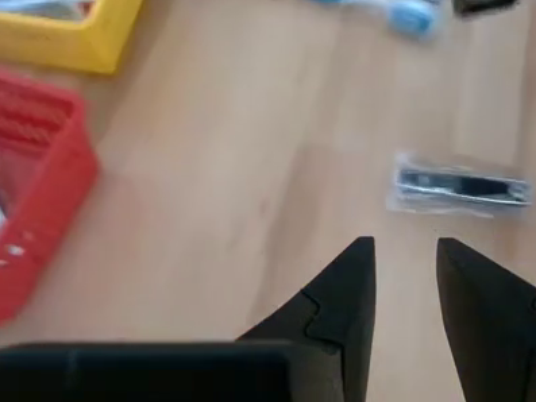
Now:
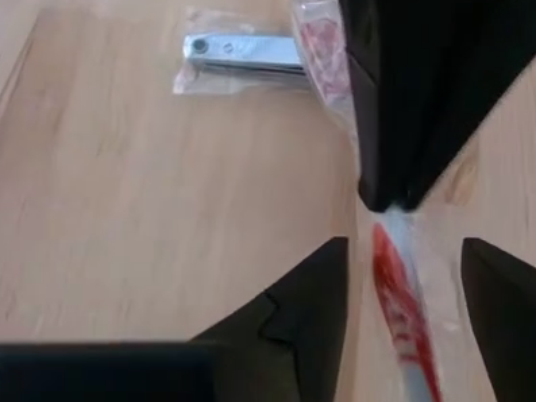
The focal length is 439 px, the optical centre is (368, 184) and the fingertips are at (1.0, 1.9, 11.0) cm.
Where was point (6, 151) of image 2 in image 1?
[282, 243]
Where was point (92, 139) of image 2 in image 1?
[335, 239]
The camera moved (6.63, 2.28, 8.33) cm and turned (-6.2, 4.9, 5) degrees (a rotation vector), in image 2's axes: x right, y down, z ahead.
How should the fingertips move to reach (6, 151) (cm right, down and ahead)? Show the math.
Same point in image 1: (282, 243)
Lens distortion: small
Corrected for the turn = (282, 243) rotated by (6.2, -4.9, -5) degrees = (247, 205)
Parallax in x = 247 - 6 = 241 px
Pixels from centre = 247 - 368 = -121 px
Depth = (focal length * move right - pixels from centre * move ahead) / parallax = (439 * 6.63 - (-121) * 8.33) / 241 = (2910.57 - (-1007.93)) / 241 = 3918.5 / 241 = 16.3 cm
Right of the camera: about -13.7 cm
Down from the camera: about -1.2 cm
Offset = (right, down, depth) - fingertips = (-13.7, -1.2, 16.3) - (1.0, 1.9, 11.0) = (-14.7, -3.1, 5.3) cm
If I closed now, would that point be between the fingertips? no
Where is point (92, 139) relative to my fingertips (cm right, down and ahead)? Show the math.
Same point in image 1: (335, 239)
Lens distortion: small
Corrected for the turn = (335, 239) rotated by (6.2, -4.9, -5) degrees = (300, 196)
Parallax in x = 300 - 92 = 208 px
Pixels from centre = 300 - 368 = -68 px
Depth = (focal length * move right - pixels from centre * move ahead) / parallax = (439 * 6.63 - (-68) * 8.33) / 208 = (2910.57 - (-566.44)) / 208 = 3477.01 / 208 = 16.7 cm
Right of the camera = (x - centre x) * depth / focal length = (92 - 368) * 16.7 / 439 = -10.5 cm
Down from the camera = (y - centre y) * depth / focal length = (139 - 184) * 16.7 / 439 = -1.7 cm
Offset = (right, down, depth) - fingertips = (-10.5, -1.7, 16.7) - (1.0, 1.9, 11.0) = (-11.5, -3.6, 5.7) cm
If I closed now, would that point be between the fingertips? no
